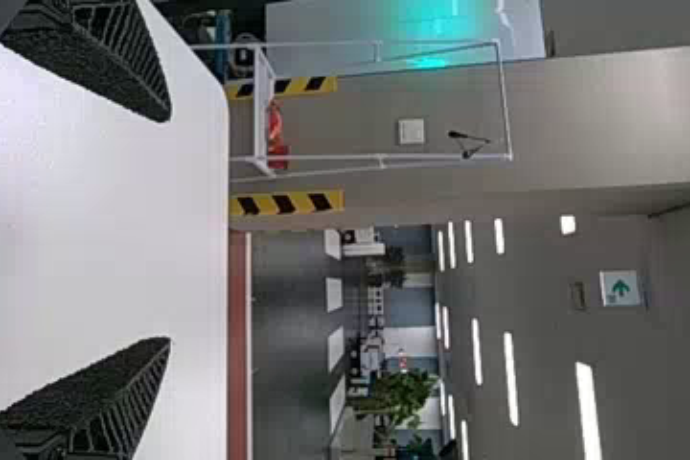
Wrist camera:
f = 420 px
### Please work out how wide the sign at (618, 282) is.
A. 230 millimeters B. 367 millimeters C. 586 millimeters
A.

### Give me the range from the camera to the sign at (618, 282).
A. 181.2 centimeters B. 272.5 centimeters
B.

